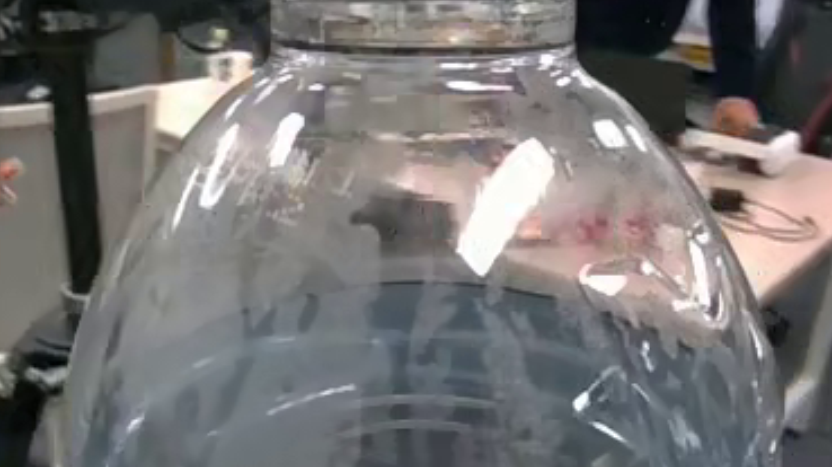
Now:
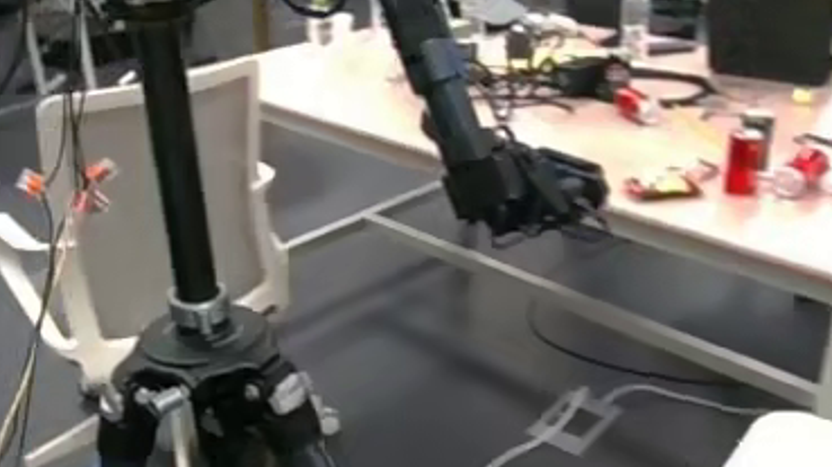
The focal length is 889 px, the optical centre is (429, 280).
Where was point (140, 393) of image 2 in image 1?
[30, 372]
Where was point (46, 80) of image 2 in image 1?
out of view
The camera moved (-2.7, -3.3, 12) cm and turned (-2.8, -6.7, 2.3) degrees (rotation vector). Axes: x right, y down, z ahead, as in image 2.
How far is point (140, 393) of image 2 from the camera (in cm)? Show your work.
Match in image 1: (30, 372)
Lens distortion: small
Without the rotation = (30, 372) rotated by (2.8, 6.7, -2.3) degrees = (153, 338)
Parallax in y = 338 − 393 = -55 px
Pixels from centre = 338 − 280 = 58 px
Depth = (focal length × move down − pixels from centre × move ahead) ÷ parallax = (889 × (-3.3) − 58 × 12) ÷ (-55) = (-2933.7 − 696) ÷ (-55) = -3629.7 ÷ (-55) = 66.0 cm
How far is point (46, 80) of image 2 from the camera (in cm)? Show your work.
Match in image 1: out of view, so can't triangulate
Estimated depth ≈ 512.0 cm
